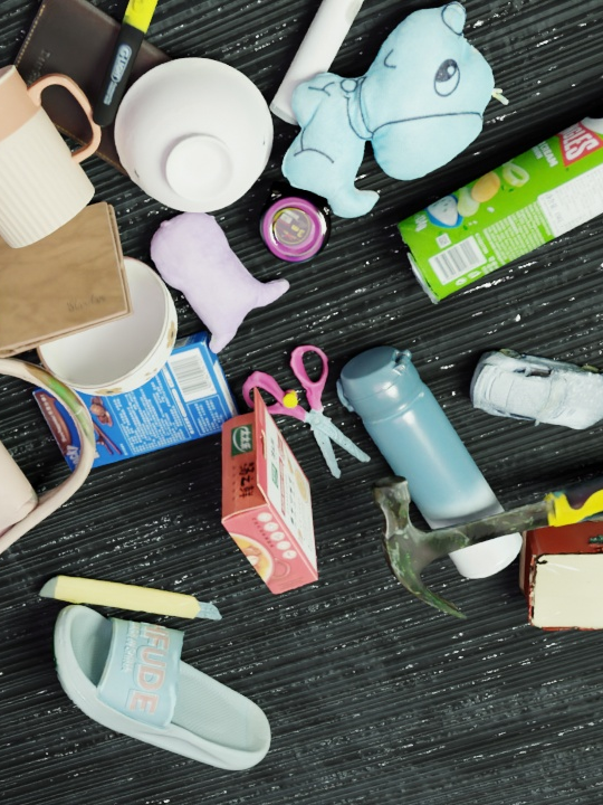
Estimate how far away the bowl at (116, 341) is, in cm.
82.0
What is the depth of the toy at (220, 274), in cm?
81.7
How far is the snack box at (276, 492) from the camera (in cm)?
84.3
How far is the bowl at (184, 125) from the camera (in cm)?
74.8
